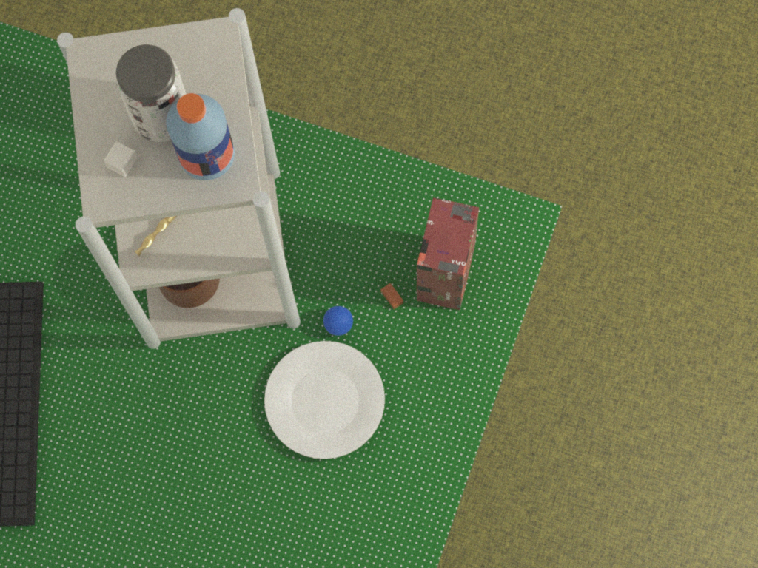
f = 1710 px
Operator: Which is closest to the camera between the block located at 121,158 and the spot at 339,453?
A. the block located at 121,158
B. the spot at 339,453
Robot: A
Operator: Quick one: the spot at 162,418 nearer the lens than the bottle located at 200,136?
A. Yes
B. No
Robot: B
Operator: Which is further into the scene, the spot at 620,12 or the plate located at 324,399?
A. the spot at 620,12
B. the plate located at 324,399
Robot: A
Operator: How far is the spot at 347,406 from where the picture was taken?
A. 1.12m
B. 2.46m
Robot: B
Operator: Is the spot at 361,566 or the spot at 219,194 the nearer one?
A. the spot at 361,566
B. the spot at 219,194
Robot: B
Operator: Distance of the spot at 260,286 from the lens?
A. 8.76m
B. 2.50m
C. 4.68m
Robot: B
